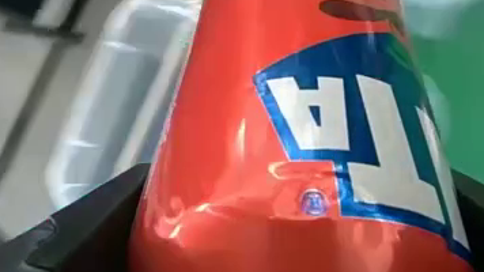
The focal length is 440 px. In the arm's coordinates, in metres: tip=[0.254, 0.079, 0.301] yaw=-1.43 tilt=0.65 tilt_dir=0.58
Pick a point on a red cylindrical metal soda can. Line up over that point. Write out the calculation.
Red cylindrical metal soda can: pixel (301, 245)
Spot straight below the gripper: (289, 183)
Error right in the image ≈ 0.011 m
Error up in the image ≈ -0.012 m
Image right, in the arm's axes = (cos(yaw), sin(yaw)) = (cos(-1.43), sin(-1.43)) = (0.140, -0.990)
Image up, in the arm's axes = (-sin(yaw), cos(yaw)) = (0.990, 0.140)
Move = error right × image right + error up × image up = 0.011 × (0.140, -0.990) + (-0.012) × (0.990, 0.140) = (-0.010, -0.013) m
Target = tip + move = (0.254, 0.079) + (-0.010, -0.013) = (0.244, 0.066) m
Distance to move = √((-0.010)² + (-0.013)²) = 0.016 m
Lined up before moving (within 0.02 m)? 0.016 < 0.02, so yes
